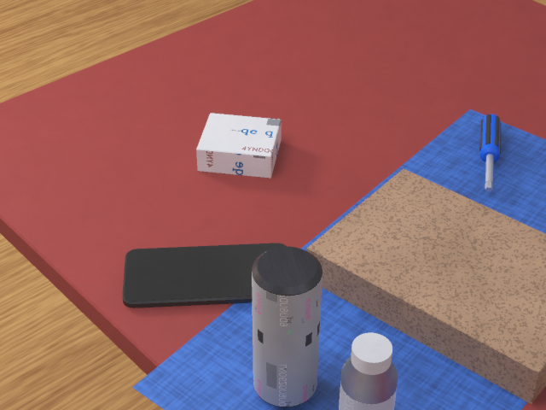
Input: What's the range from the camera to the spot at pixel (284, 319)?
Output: The depth is 72.9 cm.
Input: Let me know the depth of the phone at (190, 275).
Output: Approximately 90.7 cm.
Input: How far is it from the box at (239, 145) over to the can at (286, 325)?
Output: I'd say 34.0 cm.
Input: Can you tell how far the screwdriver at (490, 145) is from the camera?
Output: 104.9 cm, roughly.
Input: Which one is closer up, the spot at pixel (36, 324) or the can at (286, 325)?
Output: The can at (286, 325) is closest.
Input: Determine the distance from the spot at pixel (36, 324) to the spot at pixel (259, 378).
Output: 135.9 cm
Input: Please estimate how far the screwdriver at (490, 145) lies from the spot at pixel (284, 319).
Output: It's about 41.8 cm.
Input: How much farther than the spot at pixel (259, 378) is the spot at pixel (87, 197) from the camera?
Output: Looks like 22.6 cm.
